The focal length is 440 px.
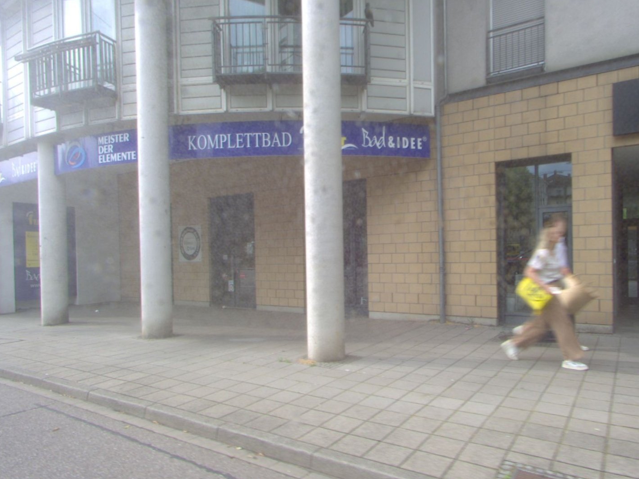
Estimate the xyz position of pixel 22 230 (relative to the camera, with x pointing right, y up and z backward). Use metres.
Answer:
(-8.33, 0.24, -13.39)

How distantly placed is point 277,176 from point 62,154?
4596 mm

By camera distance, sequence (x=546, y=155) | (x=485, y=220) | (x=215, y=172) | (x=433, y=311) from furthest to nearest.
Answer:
1. (x=215, y=172)
2. (x=433, y=311)
3. (x=485, y=220)
4. (x=546, y=155)

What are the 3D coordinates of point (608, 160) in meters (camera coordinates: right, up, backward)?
(4.74, 1.25, -6.94)

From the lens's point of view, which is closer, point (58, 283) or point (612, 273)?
point (612, 273)

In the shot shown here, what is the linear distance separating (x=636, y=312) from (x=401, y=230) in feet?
18.4

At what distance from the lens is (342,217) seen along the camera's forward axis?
589 cm

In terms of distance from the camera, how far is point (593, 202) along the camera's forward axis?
7040 millimetres

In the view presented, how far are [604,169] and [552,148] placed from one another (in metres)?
0.89

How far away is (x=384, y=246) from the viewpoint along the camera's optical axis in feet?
30.9

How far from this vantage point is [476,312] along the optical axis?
8.17 m

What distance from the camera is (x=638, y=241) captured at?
10.9 m

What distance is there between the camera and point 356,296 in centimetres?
1024

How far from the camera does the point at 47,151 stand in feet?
34.0

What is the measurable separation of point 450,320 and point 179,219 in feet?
28.4

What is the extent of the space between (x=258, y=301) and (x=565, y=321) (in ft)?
34.1

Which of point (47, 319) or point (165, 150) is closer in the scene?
point (165, 150)

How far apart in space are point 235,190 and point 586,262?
8.58 metres

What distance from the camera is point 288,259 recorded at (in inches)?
435

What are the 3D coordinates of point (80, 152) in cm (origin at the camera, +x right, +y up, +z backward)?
(-492, 171, -979)

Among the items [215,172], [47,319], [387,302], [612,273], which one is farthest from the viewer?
[215,172]

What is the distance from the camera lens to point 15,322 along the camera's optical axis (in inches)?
426
